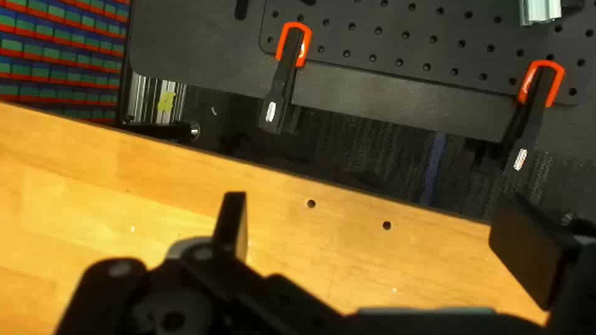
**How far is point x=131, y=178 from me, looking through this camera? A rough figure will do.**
It's roughly 0.52 m from the lens.

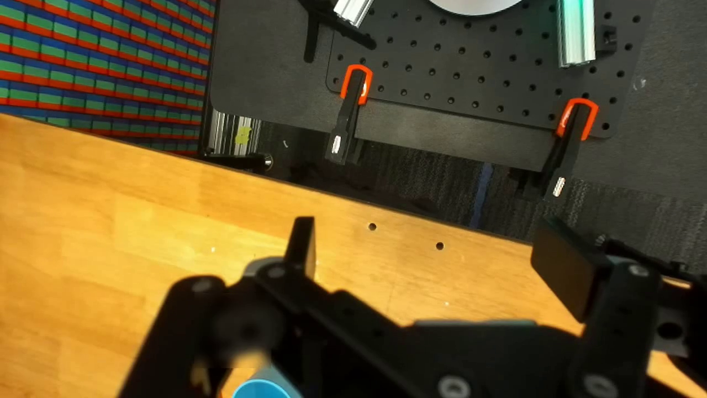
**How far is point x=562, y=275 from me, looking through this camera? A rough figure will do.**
It's roughly 0.14 m from the lens.

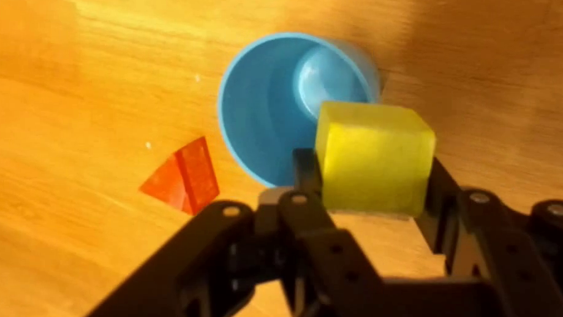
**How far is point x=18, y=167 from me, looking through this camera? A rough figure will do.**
It's roughly 0.42 m from the lens.

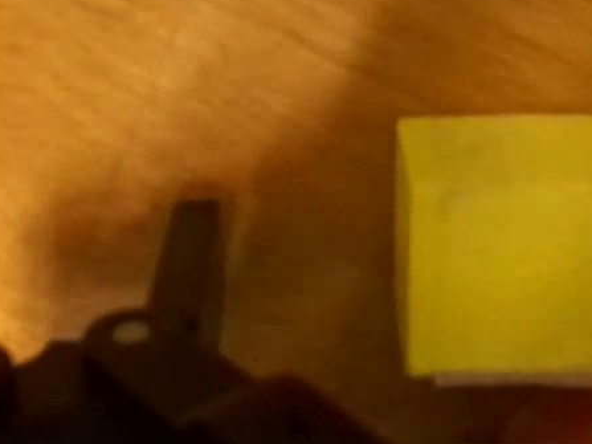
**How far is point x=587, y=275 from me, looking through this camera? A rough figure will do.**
It's roughly 0.13 m from the lens.

